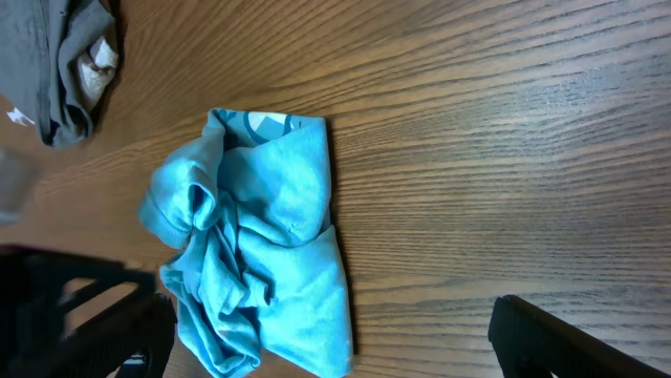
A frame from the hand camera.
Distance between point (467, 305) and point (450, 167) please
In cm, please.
9.0 cm.
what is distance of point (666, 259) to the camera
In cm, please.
16.0 cm.
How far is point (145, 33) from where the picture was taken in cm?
39.9 cm.
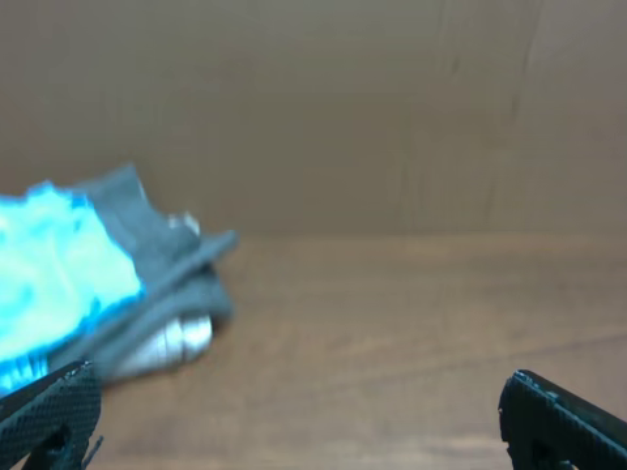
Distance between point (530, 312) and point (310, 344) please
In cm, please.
25.7 cm.
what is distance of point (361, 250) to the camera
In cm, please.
60.0 cm.
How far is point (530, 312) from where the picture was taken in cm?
47.8 cm.
